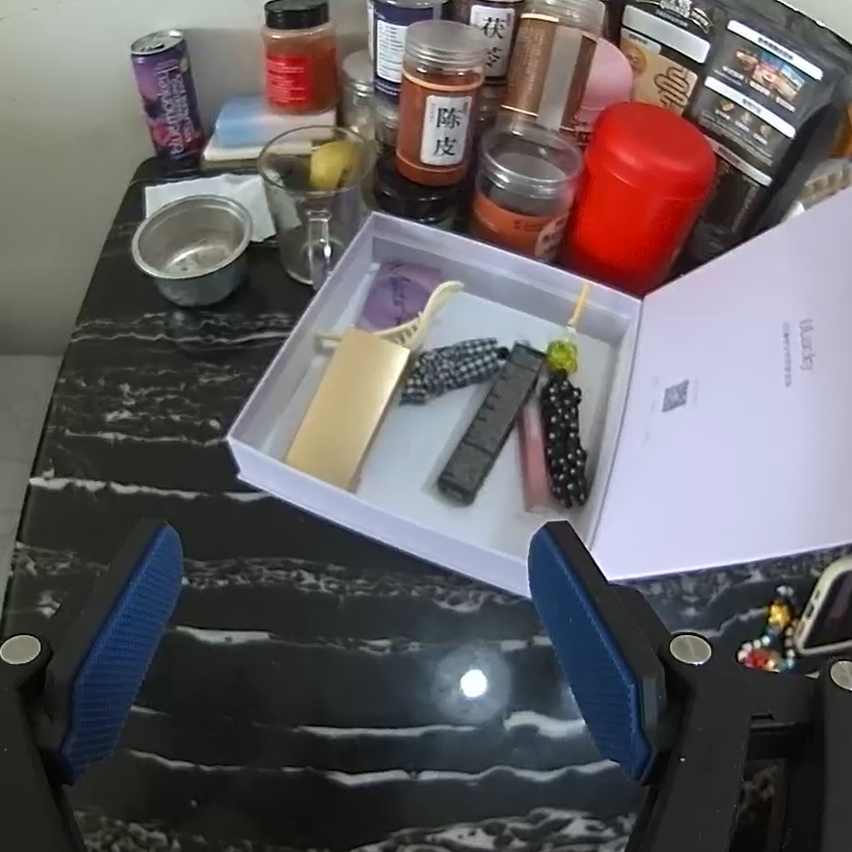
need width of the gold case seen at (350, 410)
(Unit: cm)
4.4 centimetres

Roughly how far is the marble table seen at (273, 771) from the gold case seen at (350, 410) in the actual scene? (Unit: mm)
225 millimetres

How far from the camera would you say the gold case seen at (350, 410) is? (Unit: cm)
36.0 centimetres

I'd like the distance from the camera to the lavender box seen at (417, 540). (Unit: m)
0.334 metres

